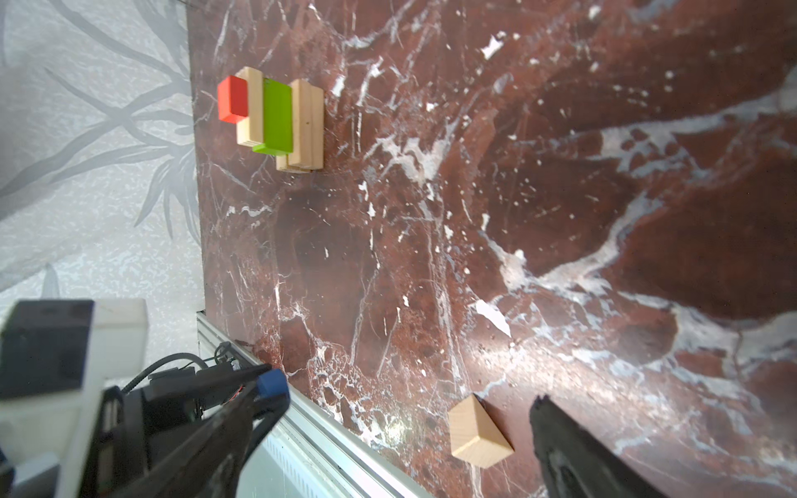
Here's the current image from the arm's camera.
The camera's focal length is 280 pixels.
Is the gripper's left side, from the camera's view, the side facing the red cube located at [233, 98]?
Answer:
yes
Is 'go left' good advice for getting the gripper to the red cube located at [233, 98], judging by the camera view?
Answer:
yes
